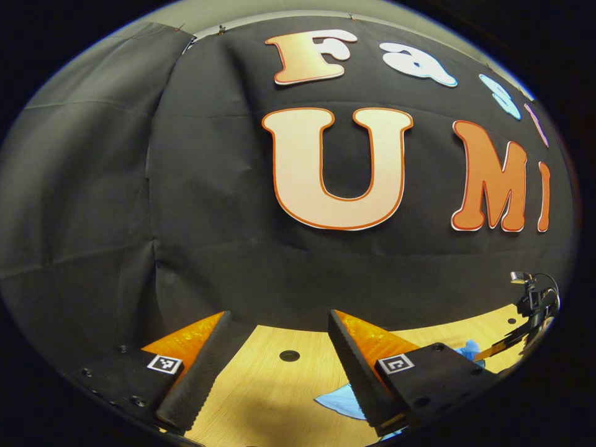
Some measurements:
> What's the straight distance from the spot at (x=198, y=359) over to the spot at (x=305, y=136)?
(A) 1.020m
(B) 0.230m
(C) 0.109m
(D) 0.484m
(D) 0.484m
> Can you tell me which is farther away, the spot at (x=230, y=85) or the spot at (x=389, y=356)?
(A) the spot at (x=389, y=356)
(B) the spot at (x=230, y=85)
(B) the spot at (x=230, y=85)
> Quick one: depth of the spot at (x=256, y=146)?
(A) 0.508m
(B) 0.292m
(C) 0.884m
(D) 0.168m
(A) 0.508m
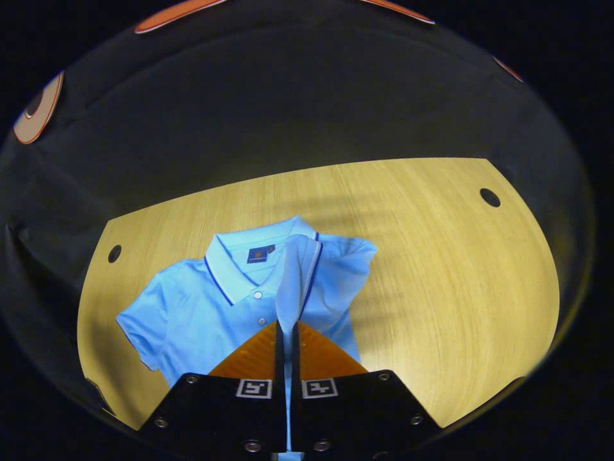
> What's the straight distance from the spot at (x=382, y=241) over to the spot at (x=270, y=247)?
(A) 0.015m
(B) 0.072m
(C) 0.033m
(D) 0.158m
(D) 0.158m
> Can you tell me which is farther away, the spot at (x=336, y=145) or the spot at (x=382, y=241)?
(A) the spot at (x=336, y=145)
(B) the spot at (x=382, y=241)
(A) the spot at (x=336, y=145)
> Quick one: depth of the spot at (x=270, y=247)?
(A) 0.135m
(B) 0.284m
(B) 0.284m
